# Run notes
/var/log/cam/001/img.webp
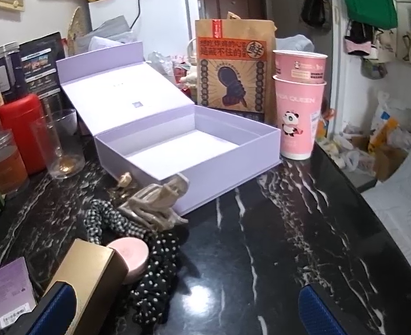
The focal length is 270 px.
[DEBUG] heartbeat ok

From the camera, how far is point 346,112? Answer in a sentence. Relative to the camera, point 346,112 sits at a depth of 199.7cm.
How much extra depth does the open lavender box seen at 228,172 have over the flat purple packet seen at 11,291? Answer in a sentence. The distance from the camera to the open lavender box seen at 228,172 exceeds that to the flat purple packet seen at 11,291 by 15.5cm.
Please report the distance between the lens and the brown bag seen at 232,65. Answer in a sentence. The distance between the lens and the brown bag seen at 232,65 is 49.5cm.
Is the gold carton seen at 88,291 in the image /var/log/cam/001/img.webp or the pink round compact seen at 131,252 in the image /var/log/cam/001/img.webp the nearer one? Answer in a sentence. Looking at the gold carton seen at 88,291 in the image /var/log/cam/001/img.webp and the pink round compact seen at 131,252 in the image /var/log/cam/001/img.webp, what sits nearer the lens is the gold carton.
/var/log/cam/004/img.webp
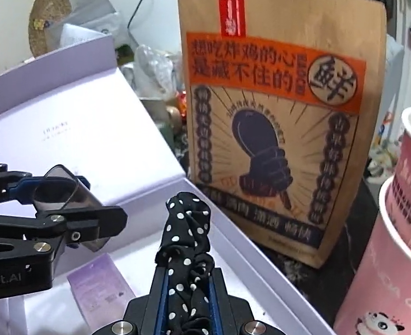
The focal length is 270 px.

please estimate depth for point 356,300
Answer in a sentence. Seen from the camera, point 356,300 lies at a depth of 13.9cm.
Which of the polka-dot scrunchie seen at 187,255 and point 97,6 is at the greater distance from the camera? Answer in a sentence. Between the polka-dot scrunchie seen at 187,255 and point 97,6, the greater distance from the camera belongs to point 97,6.
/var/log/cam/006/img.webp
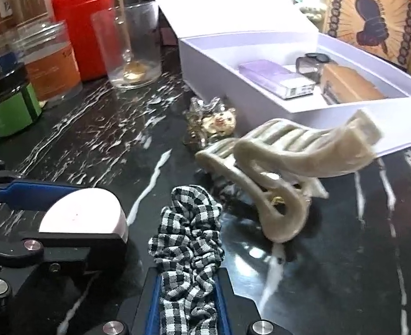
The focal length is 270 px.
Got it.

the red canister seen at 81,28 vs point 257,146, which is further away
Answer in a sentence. Comparing the red canister seen at 81,28 with point 257,146, the object at greater depth is the red canister seen at 81,28.
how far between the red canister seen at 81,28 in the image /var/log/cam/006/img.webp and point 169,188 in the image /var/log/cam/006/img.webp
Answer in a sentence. The direct distance between the red canister seen at 81,28 in the image /var/log/cam/006/img.webp and point 169,188 in the image /var/log/cam/006/img.webp works out to 29.8cm.
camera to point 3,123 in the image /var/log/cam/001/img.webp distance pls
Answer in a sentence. The range from the camera to point 3,123 in the image /var/log/cam/001/img.webp is 39.7cm.
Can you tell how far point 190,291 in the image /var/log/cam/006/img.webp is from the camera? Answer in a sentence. The camera sees point 190,291 in the image /var/log/cam/006/img.webp at a depth of 9.8cm.
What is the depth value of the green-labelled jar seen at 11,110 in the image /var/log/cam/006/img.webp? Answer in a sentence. The green-labelled jar seen at 11,110 in the image /var/log/cam/006/img.webp sits 25.6cm from the camera.
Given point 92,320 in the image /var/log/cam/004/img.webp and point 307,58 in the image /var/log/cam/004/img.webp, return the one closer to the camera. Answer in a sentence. Between point 92,320 in the image /var/log/cam/004/img.webp and point 307,58 in the image /var/log/cam/004/img.webp, the lens is nearest to point 307,58 in the image /var/log/cam/004/img.webp.
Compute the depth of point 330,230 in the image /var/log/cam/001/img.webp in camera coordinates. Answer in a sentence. The picture puts point 330,230 in the image /var/log/cam/001/img.webp at a depth of 28.6cm.
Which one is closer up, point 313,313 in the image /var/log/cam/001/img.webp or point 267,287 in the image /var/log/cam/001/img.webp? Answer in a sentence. Between point 313,313 in the image /var/log/cam/001/img.webp and point 267,287 in the image /var/log/cam/001/img.webp, the one more in the foreground is point 313,313 in the image /var/log/cam/001/img.webp.
